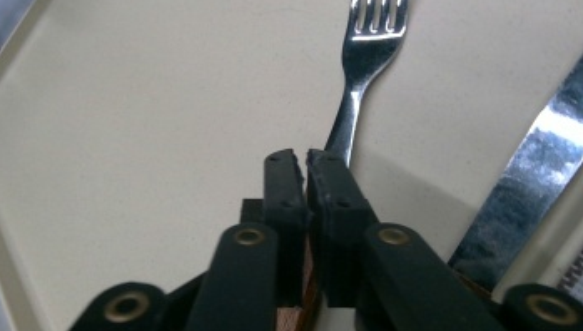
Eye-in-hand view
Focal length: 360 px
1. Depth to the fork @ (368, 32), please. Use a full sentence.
The range from the camera to the fork @ (368, 32) is 14.9 cm.
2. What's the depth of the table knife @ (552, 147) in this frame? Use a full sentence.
In camera coordinates, the table knife @ (552, 147) has a depth of 10.5 cm.
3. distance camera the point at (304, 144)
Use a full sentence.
The distance from the camera to the point at (304, 144) is 14.7 cm.
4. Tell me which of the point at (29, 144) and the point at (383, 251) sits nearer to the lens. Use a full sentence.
In the comparison between the point at (29, 144) and the point at (383, 251), the closer to the camera is the point at (383, 251).
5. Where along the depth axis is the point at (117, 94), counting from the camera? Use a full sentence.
The depth of the point at (117, 94) is 21.6 cm.
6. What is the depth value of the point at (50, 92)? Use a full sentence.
The picture puts the point at (50, 92) at a depth of 25.5 cm.
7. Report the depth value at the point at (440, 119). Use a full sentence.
The distance from the camera to the point at (440, 119) is 12.6 cm.
